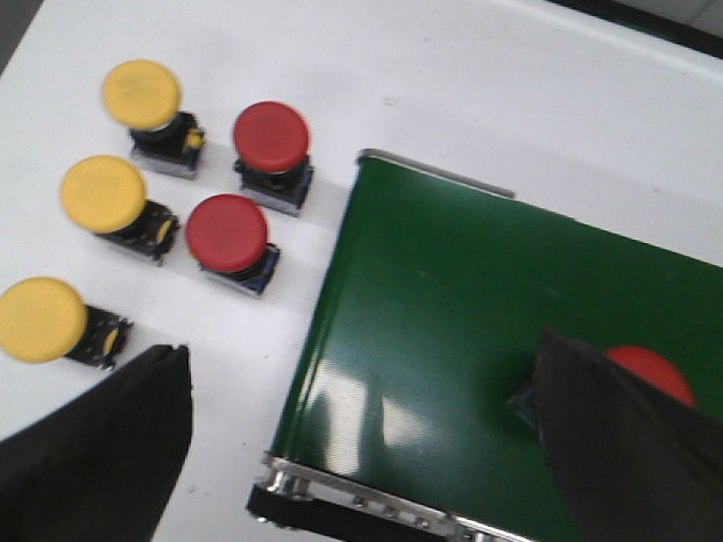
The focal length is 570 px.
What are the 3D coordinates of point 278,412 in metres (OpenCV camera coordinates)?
(-0.045, 0.077, 0.316)

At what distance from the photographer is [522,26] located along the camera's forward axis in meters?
0.391

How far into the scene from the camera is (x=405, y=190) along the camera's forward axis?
0.920 feet

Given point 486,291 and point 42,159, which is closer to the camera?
point 486,291

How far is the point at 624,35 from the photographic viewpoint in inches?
15.65

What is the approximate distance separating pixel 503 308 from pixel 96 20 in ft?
1.018

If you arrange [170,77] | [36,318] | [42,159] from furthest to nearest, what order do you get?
1. [42,159]
2. [170,77]
3. [36,318]

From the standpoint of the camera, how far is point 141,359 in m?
0.099

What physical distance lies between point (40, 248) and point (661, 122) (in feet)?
1.301

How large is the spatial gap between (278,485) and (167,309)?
0.127 metres

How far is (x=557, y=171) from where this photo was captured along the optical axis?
36.6cm

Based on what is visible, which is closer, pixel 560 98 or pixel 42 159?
pixel 42 159

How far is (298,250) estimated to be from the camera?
1.106ft

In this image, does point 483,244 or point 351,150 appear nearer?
point 483,244

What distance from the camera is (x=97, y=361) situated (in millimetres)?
279

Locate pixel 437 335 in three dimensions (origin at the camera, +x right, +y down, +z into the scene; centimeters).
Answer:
(3.5, 3.0, 26.6)

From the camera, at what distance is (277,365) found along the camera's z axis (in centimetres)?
32.1

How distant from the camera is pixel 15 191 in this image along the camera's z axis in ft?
1.087

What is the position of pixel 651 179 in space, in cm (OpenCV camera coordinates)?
(18.8, -5.9, 37.1)

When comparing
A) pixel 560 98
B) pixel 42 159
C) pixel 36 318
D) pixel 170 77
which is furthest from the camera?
pixel 560 98

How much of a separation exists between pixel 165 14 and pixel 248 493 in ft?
0.977

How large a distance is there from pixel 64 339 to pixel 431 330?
0.521 ft
